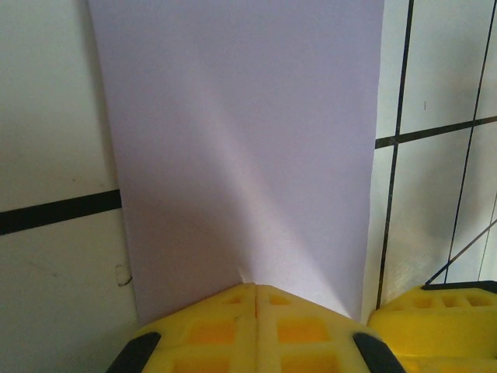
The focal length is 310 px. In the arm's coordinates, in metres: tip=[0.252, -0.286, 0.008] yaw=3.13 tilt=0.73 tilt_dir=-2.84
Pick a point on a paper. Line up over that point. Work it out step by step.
Paper: at (242, 101)
Spot straight below the gripper: (249, 299)
Gap right in the image ≈ -0.003 m
Gap up in the image ≈ 0.059 m
Image right, in the arm's axes = (cos(yaw), sin(yaw)) = (cos(3.13), sin(3.13)) = (-1.000, 0.012)
Image up, in the arm's axes = (-sin(yaw), cos(yaw)) = (-0.012, -1.000)
Move = gap right × image right + gap up × image up = -0.003 × (-1.000, 0.012) + 0.059 × (-0.012, -1.000) = (0.002, -0.059) m
Goal = tip + move = (0.252, -0.286) + (0.002, -0.059) = (0.254, -0.345) m
Length of the move = √(0.002² + (-0.059)²) = 0.059 m
Lined up before the move (within 0.02 m)? 0.059 ≥ 0.02, so no
